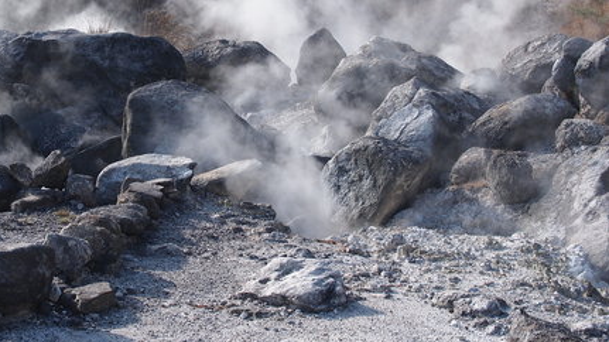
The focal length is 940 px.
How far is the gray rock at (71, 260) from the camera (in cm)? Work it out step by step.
Opposite edges: (68, 235), (68, 281)
True size ≈ 28.7 cm
Size in pixels = 281 - 235 = 46 px
Depth = focal length × true size / size in pixels = 940 × 28.7 / 46 = 586.5 cm
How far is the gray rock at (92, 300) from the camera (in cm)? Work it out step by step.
Opposite edges: (62, 305), (116, 293)
True size ≈ 31.8 cm
Size in pixels = √((116 - 62)² + (305 - 293)²) = 55 px
Depth = focal length × true size / size in pixels = 940 × 31.8 / 55 = 543.5 cm
